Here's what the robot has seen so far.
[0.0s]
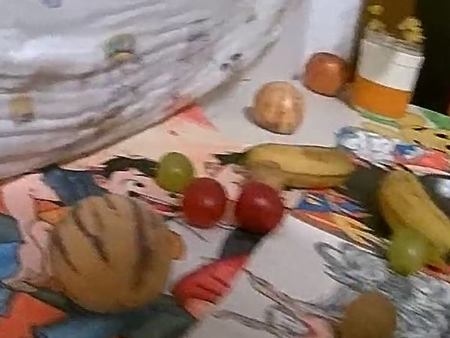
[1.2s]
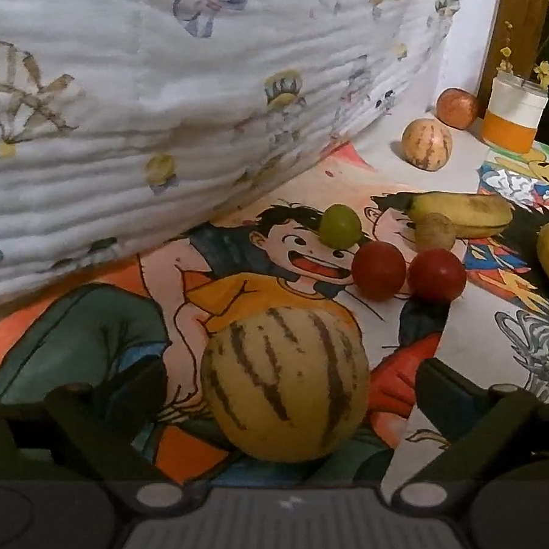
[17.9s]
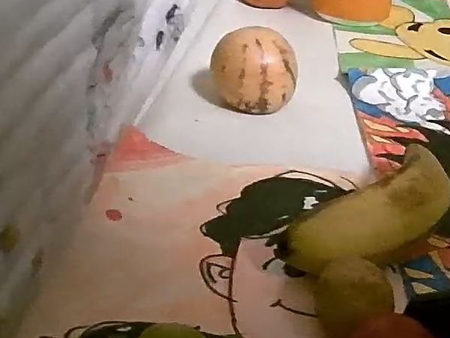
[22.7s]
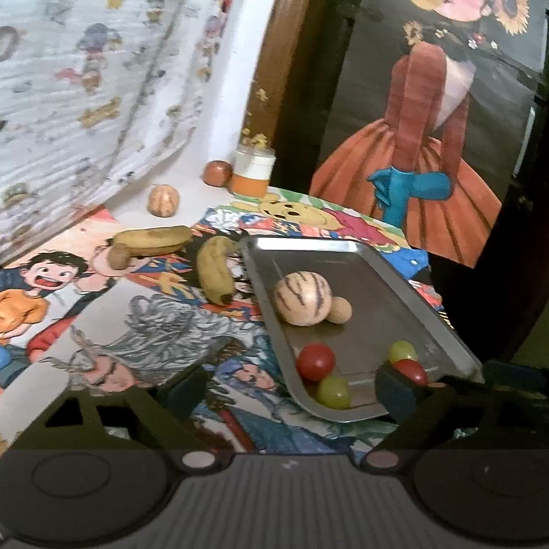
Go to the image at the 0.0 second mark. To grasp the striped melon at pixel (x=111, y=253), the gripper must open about 5 cm.
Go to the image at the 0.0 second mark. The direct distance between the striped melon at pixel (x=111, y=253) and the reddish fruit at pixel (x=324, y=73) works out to 60 cm.
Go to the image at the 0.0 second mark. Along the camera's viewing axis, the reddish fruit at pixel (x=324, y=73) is 72 cm out.
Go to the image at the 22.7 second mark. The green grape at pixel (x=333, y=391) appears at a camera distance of 21 cm.
